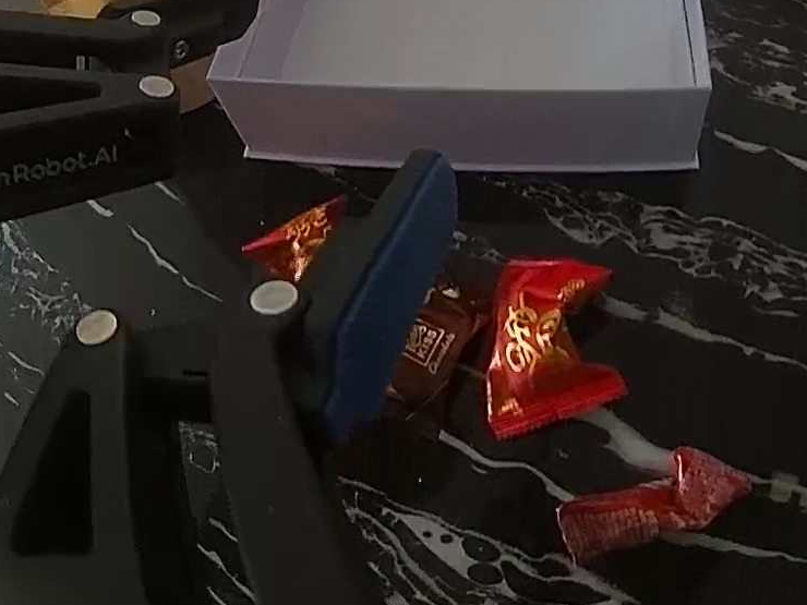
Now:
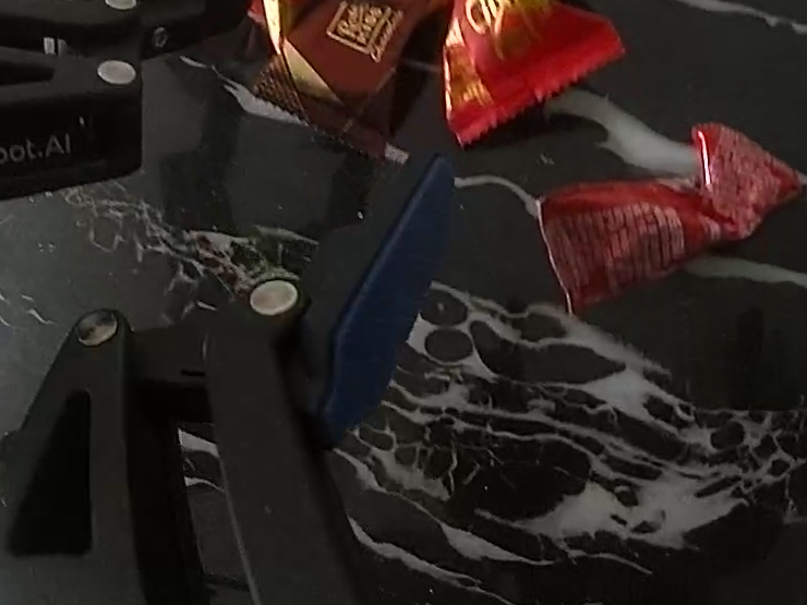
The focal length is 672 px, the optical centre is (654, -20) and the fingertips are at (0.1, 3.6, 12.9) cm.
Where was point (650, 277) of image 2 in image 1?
[633, 545]
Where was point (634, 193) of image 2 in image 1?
[625, 498]
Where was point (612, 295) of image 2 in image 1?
[604, 553]
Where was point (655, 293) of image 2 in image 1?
[635, 556]
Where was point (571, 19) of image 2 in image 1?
[588, 370]
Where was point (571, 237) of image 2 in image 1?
[579, 524]
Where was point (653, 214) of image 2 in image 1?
[638, 514]
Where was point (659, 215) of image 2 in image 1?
[642, 515]
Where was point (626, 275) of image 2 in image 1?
[616, 545]
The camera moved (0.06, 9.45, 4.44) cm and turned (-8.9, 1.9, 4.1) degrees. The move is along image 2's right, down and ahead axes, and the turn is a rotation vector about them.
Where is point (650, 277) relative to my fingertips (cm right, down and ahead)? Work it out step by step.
Same point in image 1: (633, 545)
Lens distortion: too large to triangulate
Estimated depth ≈ 15.9 cm
Right of the camera ≈ -0.1 cm
Down from the camera ≈ 7.5 cm
Offset = (right, down, depth) − fingertips = (-0.1, 7.5, 15.9) − (0.1, 3.6, 12.9) = (-0.2, 3.9, 3.0) cm
Between the fingers? no
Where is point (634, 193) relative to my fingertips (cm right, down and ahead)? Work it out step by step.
Same point in image 1: (625, 498)
Lens distortion: too large to triangulate
Estimated depth ≈ 15.5 cm
Right of the camera ≈ -0.5 cm
Down from the camera ≈ 5.1 cm
Offset = (right, down, depth) − fingertips = (-0.5, 5.1, 15.5) − (0.1, 3.6, 12.9) = (-0.6, 1.5, 2.6) cm
Between the fingers? no
